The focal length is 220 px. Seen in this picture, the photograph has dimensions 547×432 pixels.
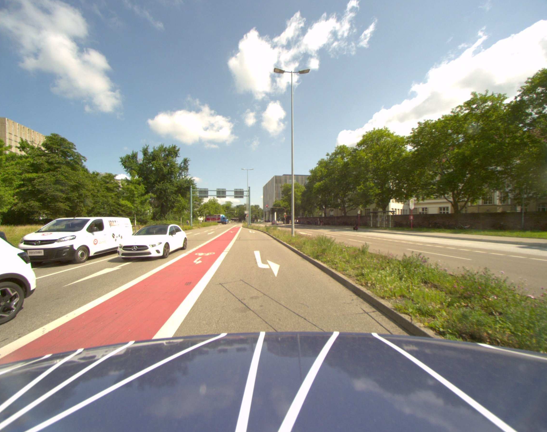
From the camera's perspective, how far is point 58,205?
22.5m

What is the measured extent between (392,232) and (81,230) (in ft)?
87.3

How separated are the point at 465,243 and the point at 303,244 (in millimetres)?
11828

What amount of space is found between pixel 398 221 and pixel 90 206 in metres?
47.4

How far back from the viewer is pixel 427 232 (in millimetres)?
22032

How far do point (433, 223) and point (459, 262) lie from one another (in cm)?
3210

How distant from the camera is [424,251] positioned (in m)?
11.0

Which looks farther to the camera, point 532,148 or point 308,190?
point 308,190

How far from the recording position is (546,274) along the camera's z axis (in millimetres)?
6167

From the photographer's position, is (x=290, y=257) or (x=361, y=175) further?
(x=361, y=175)

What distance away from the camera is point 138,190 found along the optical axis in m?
19.0

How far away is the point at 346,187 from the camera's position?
150 ft

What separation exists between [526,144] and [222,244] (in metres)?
37.5

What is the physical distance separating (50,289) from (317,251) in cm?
836

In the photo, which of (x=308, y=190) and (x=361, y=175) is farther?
(x=308, y=190)

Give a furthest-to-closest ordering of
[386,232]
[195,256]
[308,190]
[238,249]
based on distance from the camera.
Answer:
[308,190] → [386,232] → [238,249] → [195,256]

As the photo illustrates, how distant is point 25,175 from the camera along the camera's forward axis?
1818 cm

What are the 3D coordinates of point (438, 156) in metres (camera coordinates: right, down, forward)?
(24.87, -8.92, 34.56)

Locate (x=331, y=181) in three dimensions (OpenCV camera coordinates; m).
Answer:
(11.58, -6.87, 44.73)

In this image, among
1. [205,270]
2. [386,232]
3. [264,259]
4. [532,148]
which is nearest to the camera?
[205,270]

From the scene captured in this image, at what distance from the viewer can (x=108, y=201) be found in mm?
37105

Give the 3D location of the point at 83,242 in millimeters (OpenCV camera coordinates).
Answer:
(-7558, 1051, 8252)

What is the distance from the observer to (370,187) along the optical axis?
3543 centimetres
